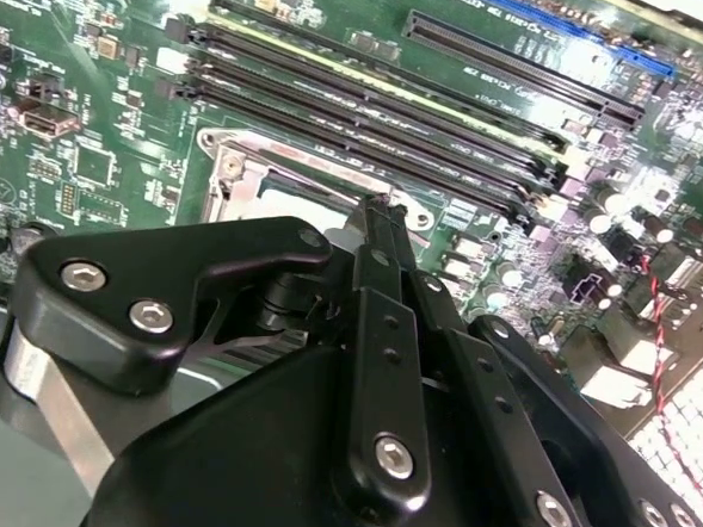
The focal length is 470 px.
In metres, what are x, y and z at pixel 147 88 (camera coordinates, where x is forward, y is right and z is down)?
(0.180, -0.080, -0.068)

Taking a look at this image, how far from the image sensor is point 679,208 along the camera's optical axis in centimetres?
19.2

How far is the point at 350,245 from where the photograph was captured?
13.2 cm

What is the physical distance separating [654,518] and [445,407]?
0.124ft

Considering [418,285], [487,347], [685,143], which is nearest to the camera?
[487,347]

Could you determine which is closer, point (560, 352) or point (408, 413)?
point (408, 413)

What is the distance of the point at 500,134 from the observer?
17.9cm

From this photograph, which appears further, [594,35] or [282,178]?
[282,178]

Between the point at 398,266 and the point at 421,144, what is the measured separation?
7.8 centimetres

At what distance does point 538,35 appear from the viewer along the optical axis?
164 mm

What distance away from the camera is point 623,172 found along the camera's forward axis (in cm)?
18.6

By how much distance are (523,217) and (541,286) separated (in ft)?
0.150

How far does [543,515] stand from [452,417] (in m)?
0.024

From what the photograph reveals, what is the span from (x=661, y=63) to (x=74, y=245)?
0.184 m

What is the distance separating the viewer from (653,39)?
119 mm

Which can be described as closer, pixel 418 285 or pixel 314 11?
pixel 418 285

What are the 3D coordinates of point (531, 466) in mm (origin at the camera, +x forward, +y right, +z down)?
(73, 28, 31)

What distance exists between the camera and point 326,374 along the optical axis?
8.2 centimetres

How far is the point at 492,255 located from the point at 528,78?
0.244 ft

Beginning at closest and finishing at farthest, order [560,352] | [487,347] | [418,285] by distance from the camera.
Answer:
[487,347] < [418,285] < [560,352]

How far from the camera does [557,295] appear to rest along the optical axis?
0.215m

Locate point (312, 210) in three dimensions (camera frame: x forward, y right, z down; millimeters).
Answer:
(193, -16, -22)

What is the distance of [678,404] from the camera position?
0.620 feet
